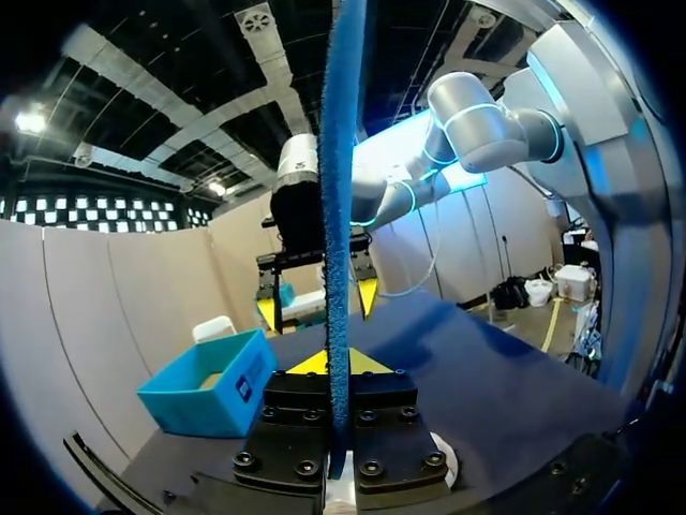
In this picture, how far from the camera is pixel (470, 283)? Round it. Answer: 2.1 m
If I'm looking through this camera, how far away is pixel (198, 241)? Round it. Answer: 2.4 m
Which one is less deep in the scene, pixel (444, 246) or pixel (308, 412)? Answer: pixel (308, 412)
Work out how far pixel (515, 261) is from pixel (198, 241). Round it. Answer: 3.7 m
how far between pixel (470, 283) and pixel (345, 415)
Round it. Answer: 2.4 m
